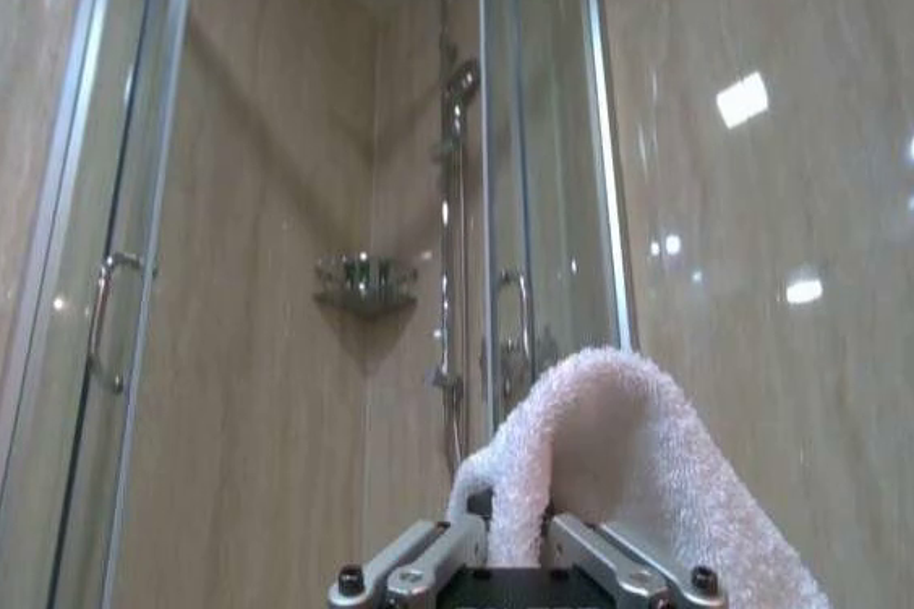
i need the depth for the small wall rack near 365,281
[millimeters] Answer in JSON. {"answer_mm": 1599}
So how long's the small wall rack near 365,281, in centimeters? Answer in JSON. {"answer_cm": 29}
